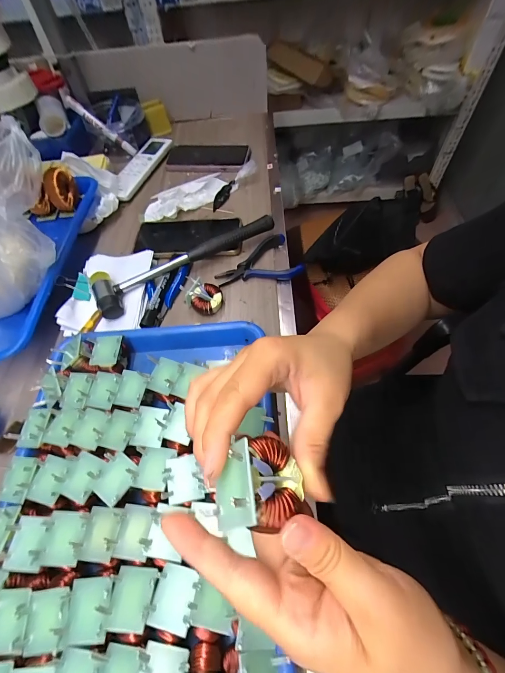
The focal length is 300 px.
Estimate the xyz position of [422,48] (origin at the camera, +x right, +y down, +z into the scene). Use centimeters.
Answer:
(59.2, -100.3, 104.4)

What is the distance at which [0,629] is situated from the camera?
0.213 meters

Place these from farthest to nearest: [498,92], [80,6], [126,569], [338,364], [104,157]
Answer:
[498,92] > [80,6] > [104,157] > [126,569] > [338,364]

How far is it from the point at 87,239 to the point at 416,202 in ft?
2.182

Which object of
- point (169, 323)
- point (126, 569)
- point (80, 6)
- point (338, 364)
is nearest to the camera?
point (338, 364)

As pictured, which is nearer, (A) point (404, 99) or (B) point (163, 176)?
(B) point (163, 176)

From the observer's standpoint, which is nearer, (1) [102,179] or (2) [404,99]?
(1) [102,179]

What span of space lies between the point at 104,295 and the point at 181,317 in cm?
10.3

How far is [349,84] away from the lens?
115.0cm

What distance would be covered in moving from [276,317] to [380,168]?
50.73 inches

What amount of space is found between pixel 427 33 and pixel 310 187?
0.594 m

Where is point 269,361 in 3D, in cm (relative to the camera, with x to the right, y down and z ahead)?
(0.9, 1.4, 16.6)

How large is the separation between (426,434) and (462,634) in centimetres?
27.9

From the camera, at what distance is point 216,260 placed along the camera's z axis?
17.38 inches

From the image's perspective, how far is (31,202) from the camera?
340 millimetres

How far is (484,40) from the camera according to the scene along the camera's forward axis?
3.175 feet

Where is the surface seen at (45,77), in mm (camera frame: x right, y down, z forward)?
(-410, -515, 595)

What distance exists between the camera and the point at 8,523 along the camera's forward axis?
0.787 ft

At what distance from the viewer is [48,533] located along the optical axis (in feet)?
0.787

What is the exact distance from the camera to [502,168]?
3.778 feet

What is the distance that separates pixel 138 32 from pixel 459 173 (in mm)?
1334

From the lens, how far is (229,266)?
0.446m
